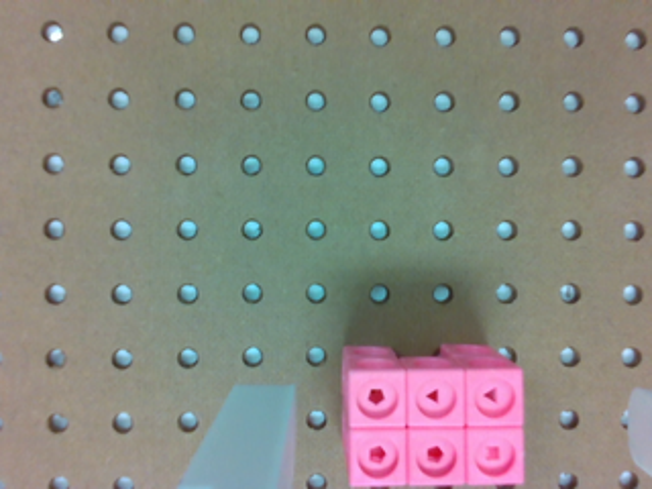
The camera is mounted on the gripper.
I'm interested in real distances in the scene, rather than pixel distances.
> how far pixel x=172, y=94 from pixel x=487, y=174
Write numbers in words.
Twelve centimetres
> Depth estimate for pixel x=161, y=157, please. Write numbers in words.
Twenty-four centimetres
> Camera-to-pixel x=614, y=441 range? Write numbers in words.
Twenty-five centimetres
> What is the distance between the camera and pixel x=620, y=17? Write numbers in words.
Twenty-four centimetres
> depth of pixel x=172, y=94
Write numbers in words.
Twenty-three centimetres
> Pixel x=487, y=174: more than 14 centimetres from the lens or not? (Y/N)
Y
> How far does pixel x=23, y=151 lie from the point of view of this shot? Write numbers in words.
Twenty-three centimetres
